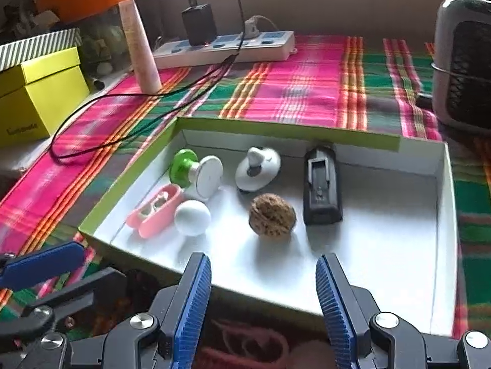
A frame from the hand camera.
Question: If the walnut were pushed straight away from the white ball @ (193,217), which way would it move from the camera's view, left or right?
Answer: right

Question: Sweeping sideways from the photo's centre, which direction gets you to the edge without ever passing the box @ (395,242), right or left?
Answer: left

Question: From which side should air be blown at the box @ (395,242) to move it toward the photo's middle, left or right?
Answer: right

Question: If the photo were cut vertically halfway between the walnut and the white ball, would the white ball be on the left or right piece?
Answer: left

